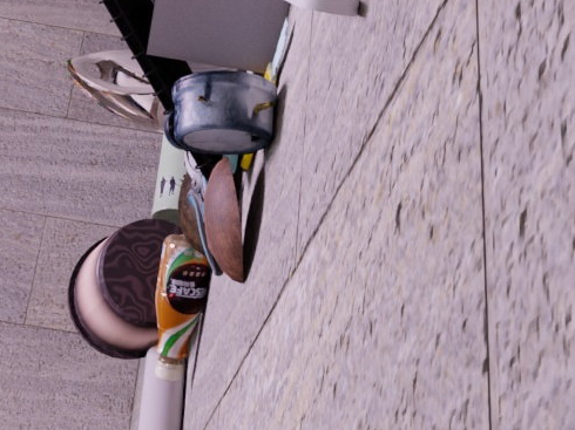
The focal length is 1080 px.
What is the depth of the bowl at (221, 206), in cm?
114.1
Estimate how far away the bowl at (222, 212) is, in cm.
93.8
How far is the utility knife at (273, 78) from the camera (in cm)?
95.3
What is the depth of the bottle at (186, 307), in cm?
126.8
